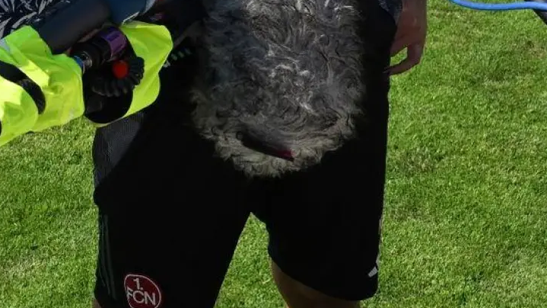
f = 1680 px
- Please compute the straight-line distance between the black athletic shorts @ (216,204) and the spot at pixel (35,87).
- ~83 centimeters
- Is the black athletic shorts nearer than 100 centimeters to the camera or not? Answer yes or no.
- No
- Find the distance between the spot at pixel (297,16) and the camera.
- ~168 centimeters
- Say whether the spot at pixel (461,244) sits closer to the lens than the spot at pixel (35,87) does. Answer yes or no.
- No
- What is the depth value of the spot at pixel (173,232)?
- ~217 centimeters
